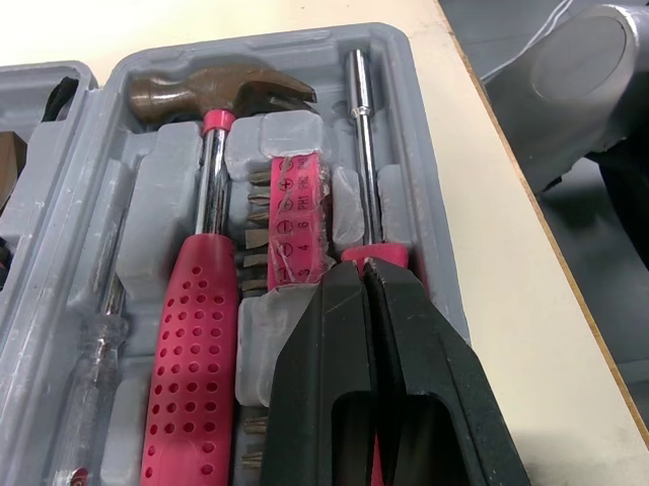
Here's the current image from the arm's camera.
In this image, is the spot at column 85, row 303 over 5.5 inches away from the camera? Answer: No
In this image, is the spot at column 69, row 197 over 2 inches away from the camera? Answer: Yes
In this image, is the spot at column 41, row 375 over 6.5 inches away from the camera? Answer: No
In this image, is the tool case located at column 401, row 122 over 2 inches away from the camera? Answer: Yes
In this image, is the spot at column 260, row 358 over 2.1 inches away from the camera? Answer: Yes
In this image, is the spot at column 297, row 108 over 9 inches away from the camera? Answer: No
